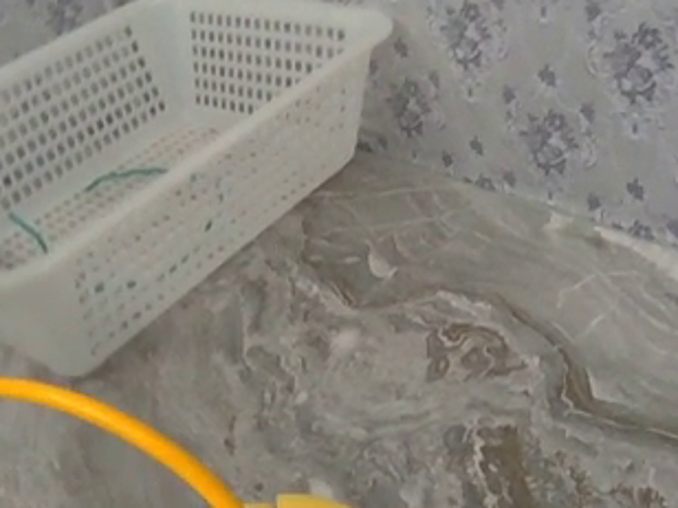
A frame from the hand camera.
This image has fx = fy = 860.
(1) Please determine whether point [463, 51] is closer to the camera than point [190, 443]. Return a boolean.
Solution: false
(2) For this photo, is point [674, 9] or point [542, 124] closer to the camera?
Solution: point [674, 9]
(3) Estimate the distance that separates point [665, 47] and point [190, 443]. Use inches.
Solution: 12.9 inches
